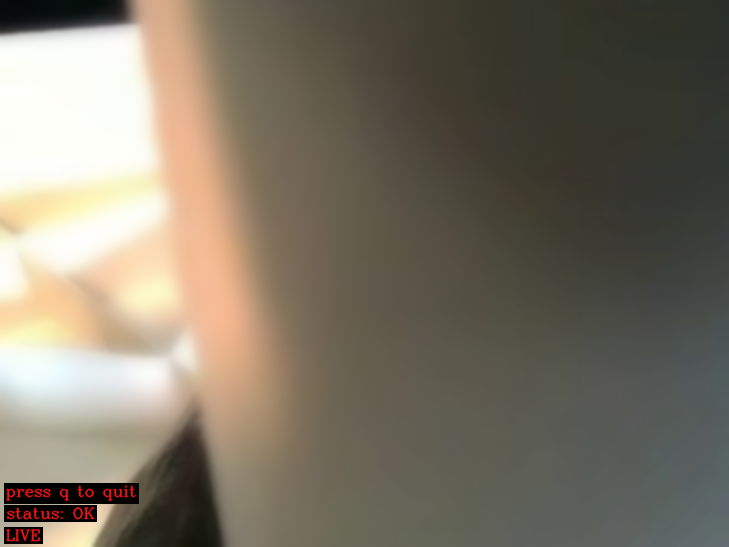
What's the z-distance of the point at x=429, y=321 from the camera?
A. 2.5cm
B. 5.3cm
B. 5.3cm
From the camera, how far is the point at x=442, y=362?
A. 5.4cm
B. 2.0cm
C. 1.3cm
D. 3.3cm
A. 5.4cm
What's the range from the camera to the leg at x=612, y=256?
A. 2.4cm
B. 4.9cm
B. 4.9cm
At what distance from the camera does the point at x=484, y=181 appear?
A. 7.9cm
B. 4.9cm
B. 4.9cm
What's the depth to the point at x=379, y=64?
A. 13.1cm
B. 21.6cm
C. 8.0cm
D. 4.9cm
D. 4.9cm
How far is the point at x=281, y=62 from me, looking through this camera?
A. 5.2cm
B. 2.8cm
A. 5.2cm
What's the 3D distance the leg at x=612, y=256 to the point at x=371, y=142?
1.5cm.
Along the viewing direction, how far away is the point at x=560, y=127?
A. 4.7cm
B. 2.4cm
A. 4.7cm
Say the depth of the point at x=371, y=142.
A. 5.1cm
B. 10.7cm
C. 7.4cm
A. 5.1cm
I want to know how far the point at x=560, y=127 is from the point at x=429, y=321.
1.4cm.
